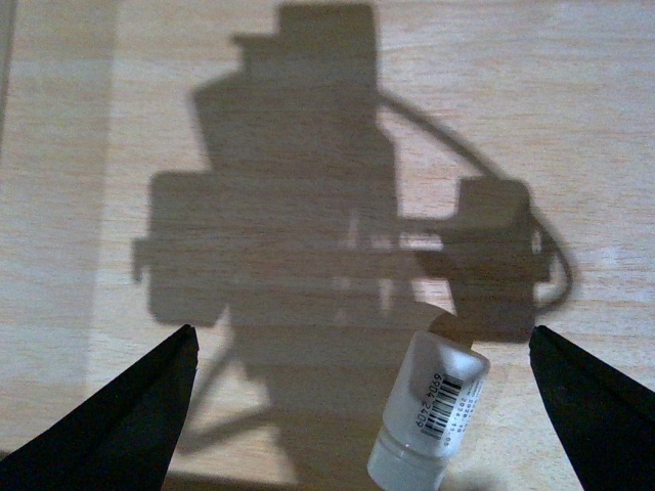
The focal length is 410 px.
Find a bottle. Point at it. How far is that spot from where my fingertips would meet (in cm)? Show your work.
Where the fingertips would meet: pixel (359, 341), depth ~ 10.0 cm
Bottle: pixel (430, 410), depth ~ 11.9 cm
Ahead = object depth - fingertip depth = 11.9 - 10.0 = 1.9 cm
Right of the fingertips ~ 2.2 cm
Down from the fingertips ~ 2.4 cm
Total distance = sqrt(ahead**2 + right**2 + down**2) = sqrt(1.9**2 + 2.2**2 + 2.4**2) = 3.8 cm
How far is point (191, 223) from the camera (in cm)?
16.1
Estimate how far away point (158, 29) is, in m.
0.16
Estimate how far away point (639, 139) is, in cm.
14.2
